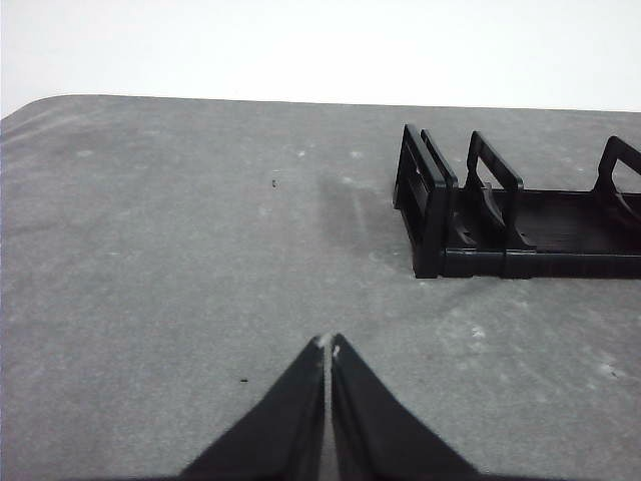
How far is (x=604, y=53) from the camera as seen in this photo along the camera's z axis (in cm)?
69.3

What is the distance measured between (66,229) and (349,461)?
14.08 inches

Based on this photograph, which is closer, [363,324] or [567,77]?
[363,324]

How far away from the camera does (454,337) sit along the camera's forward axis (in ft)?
0.95

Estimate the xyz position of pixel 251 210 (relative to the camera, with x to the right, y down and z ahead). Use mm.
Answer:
(-70, -27, 414)

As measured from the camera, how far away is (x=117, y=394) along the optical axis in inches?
9.60

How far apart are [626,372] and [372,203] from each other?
24.1 cm

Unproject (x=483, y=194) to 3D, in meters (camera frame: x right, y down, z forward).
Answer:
(0.134, -0.040, 0.393)

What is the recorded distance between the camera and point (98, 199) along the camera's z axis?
418 mm

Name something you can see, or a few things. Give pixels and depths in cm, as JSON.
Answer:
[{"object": "black rack", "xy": [500, 215], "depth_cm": 37.2}]

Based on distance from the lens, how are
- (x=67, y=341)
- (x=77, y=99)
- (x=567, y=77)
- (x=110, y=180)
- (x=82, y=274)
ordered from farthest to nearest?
(x=567, y=77) → (x=77, y=99) → (x=110, y=180) → (x=82, y=274) → (x=67, y=341)

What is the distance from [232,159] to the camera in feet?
1.67

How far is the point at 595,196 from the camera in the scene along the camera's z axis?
0.43m

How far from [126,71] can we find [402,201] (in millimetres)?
491

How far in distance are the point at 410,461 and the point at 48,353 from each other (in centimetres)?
26.4

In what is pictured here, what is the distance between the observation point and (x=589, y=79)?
71.3 cm

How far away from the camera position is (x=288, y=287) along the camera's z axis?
0.33 m

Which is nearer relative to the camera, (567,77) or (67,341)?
(67,341)
